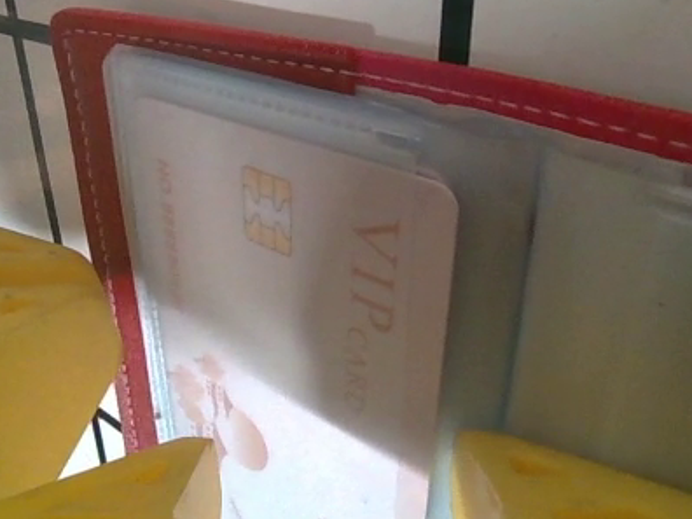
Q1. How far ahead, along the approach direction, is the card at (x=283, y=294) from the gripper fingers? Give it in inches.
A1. 0.5

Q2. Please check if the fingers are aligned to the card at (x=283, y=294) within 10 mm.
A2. no

